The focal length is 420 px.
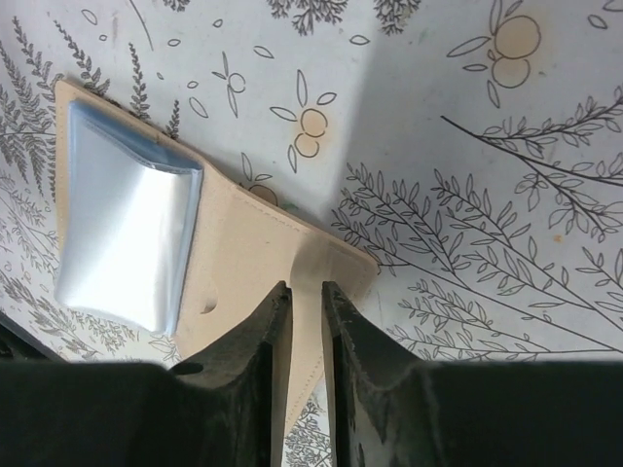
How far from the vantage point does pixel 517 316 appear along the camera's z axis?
12.9cm

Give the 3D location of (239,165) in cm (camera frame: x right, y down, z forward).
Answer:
(-2.7, -2.5, 15.7)

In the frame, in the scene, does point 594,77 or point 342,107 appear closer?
point 594,77

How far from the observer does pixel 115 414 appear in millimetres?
31

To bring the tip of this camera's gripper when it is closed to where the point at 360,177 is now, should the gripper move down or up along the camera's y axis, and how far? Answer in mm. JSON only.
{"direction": "up", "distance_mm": 38}

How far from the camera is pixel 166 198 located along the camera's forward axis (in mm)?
164

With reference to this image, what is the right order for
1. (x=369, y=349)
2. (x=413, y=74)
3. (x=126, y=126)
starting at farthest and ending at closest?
(x=126, y=126), (x=413, y=74), (x=369, y=349)

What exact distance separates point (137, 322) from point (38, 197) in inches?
3.79

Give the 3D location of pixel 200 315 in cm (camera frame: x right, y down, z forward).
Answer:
(-5.3, 3.9, 20.0)

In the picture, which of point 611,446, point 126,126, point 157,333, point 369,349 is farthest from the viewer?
point 157,333

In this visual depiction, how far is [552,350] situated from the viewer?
0.418 ft

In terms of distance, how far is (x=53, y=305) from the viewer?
0.905 ft

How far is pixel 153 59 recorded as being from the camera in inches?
6.19

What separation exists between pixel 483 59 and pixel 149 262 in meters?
0.148

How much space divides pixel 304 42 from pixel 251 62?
2.1 cm

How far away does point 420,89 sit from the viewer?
0.383 feet

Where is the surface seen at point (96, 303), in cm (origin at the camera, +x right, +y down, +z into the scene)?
(-10.5, 3.4, 20.4)

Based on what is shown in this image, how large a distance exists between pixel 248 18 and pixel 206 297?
117mm

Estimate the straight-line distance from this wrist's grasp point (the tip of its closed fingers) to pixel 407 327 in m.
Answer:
0.038

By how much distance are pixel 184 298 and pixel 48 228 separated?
10.5 cm

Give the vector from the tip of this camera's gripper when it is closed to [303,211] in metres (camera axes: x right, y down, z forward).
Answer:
(-0.001, -0.028, 0.002)

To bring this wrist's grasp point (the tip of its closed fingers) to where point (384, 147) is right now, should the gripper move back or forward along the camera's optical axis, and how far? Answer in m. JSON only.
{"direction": "back", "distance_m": 0.021}

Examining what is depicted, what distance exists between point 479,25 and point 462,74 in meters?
0.012

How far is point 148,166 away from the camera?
0.521 ft

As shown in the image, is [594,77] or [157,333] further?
[157,333]

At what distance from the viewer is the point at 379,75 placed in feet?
0.396

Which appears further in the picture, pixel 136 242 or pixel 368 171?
pixel 136 242
